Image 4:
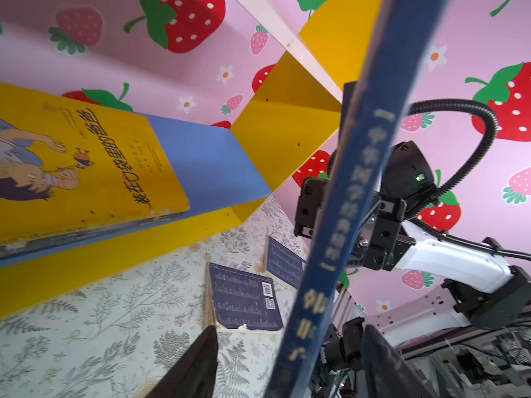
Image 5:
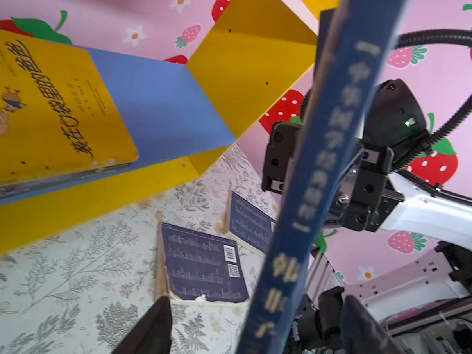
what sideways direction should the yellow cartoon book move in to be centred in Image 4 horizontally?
right
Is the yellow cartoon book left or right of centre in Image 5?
left
